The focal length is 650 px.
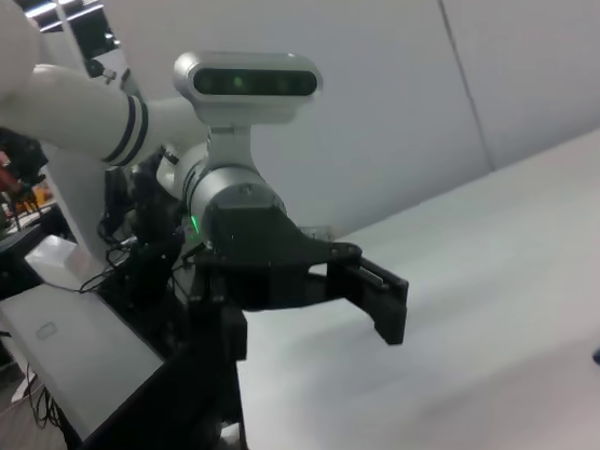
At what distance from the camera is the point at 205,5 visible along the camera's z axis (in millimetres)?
808

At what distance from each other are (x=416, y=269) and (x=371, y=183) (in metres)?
0.27

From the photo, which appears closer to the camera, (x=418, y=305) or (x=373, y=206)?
(x=418, y=305)

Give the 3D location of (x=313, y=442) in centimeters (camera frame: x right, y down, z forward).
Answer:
(0.8, 13.4, 40.4)

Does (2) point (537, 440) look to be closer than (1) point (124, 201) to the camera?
Yes

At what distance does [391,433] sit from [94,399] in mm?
1307

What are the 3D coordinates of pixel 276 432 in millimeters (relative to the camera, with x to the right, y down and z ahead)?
(-15, 137, 433)

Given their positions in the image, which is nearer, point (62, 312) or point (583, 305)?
point (583, 305)

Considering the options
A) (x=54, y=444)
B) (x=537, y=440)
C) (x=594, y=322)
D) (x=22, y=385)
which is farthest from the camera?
(x=22, y=385)

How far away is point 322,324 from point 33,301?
1.16m

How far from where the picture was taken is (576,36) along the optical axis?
34.45 inches

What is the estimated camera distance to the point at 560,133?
2.954 ft

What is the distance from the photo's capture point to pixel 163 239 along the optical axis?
160.7cm

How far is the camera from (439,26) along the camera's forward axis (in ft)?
2.82

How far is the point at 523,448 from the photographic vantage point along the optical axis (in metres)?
0.33

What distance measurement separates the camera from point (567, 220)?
1.963ft

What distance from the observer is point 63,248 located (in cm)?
181.4

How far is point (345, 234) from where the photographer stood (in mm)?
873

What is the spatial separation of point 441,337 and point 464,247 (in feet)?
0.58

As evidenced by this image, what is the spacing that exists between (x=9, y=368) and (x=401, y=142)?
9.394 feet

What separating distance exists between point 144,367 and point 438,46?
3.446 ft

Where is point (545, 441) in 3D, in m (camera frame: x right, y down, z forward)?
(0.121, 0.107, 0.328)

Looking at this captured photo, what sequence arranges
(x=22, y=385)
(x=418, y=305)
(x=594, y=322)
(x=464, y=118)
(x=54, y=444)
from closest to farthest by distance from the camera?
(x=594, y=322), (x=418, y=305), (x=464, y=118), (x=54, y=444), (x=22, y=385)
